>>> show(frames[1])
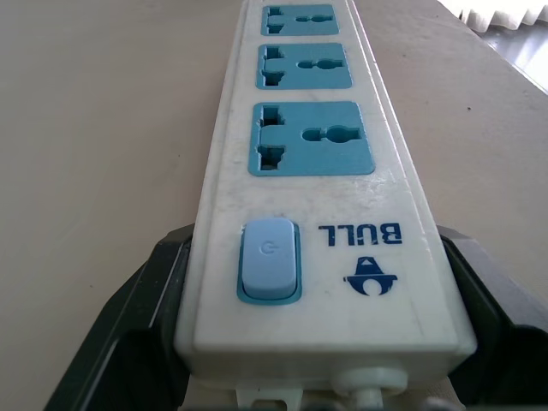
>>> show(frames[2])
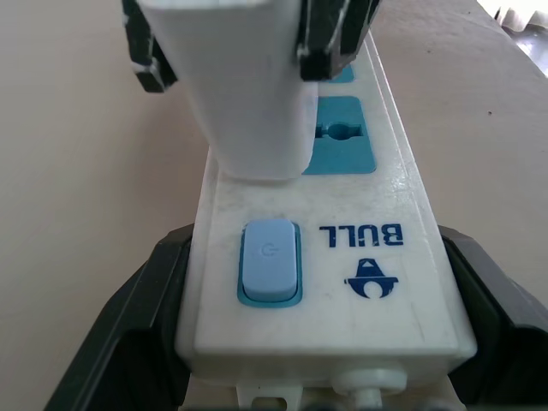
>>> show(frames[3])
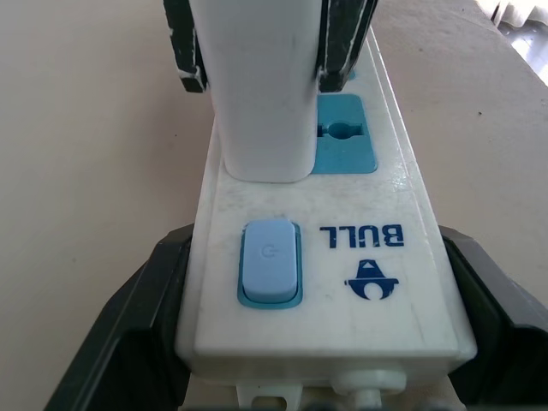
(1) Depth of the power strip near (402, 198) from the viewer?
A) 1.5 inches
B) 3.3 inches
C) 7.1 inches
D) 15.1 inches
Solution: B
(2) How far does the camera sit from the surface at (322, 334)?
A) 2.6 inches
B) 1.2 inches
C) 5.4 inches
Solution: A
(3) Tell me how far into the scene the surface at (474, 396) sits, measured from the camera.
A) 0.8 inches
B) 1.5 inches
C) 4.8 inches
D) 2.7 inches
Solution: D
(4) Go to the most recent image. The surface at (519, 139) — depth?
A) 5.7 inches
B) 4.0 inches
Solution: A
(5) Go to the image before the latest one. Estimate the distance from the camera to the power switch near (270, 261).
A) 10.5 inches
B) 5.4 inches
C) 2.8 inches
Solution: C
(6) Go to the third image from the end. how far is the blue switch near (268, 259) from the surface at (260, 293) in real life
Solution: 0.3 inches
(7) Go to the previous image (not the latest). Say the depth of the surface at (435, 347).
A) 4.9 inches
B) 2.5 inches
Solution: B
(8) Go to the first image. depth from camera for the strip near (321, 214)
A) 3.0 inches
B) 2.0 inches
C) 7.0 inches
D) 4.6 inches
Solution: A
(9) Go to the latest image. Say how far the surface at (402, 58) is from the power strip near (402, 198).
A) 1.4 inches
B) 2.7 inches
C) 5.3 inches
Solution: C
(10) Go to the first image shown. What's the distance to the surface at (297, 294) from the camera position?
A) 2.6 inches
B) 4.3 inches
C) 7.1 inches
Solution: A
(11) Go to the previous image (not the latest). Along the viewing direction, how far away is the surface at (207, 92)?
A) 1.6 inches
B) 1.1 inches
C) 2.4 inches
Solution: C
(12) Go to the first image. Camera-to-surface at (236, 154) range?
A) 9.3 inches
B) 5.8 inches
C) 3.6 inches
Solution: C
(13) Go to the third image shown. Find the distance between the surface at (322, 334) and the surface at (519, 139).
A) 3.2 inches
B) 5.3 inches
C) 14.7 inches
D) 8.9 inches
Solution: B
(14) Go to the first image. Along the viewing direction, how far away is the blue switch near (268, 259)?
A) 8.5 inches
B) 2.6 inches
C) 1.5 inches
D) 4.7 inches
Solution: B
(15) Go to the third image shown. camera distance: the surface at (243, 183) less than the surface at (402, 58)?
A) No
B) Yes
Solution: B
